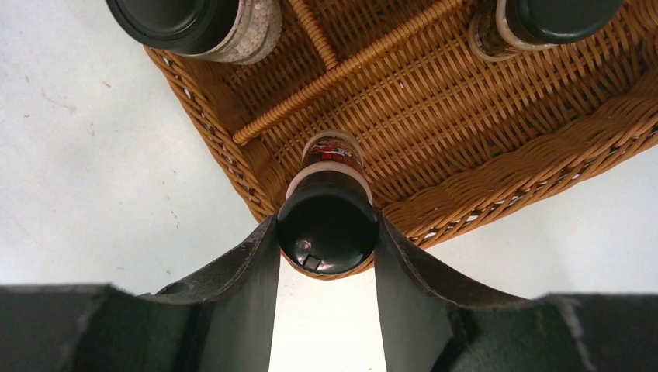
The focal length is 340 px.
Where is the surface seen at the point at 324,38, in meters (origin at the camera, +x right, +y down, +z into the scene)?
(-0.004, -0.092, 0.207)

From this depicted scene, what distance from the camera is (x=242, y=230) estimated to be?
32.5 cm

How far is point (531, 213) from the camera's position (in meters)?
0.270

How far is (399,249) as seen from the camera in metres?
0.104

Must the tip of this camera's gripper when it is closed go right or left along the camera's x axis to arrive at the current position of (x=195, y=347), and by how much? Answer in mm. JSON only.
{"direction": "left", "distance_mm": 21}

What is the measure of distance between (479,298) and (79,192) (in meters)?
0.411

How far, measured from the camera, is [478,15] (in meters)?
0.214

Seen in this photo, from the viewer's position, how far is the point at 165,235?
34.4 cm

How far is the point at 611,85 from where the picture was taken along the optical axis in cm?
22.7

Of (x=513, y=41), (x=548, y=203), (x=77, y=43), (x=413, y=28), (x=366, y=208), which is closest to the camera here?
(x=366, y=208)

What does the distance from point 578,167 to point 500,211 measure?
0.167 ft

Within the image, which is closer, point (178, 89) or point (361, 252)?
point (361, 252)

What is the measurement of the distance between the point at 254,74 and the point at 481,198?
0.198 m

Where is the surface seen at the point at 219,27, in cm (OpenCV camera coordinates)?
(-5.8, -8.3, 17.3)

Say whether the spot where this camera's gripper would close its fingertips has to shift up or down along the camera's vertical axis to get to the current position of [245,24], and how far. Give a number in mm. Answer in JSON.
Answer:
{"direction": "up", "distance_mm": 112}

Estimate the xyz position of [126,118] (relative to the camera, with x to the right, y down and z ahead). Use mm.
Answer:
(-195, -64, 315)

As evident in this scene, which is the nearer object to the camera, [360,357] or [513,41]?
[513,41]

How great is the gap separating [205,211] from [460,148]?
9.45 inches

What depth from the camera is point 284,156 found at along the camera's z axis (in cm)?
28.7

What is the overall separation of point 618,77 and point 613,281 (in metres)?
0.164

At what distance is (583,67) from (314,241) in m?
0.228

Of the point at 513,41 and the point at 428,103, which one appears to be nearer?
the point at 513,41

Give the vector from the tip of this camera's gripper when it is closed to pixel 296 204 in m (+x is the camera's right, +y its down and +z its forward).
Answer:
(-0.012, -0.009, -0.019)

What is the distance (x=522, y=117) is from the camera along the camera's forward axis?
0.245 meters

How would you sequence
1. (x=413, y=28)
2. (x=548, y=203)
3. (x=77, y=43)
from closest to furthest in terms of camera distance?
(x=413, y=28), (x=548, y=203), (x=77, y=43)

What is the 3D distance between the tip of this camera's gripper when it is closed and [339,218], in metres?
0.020

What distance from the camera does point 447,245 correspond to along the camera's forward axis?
0.291 m
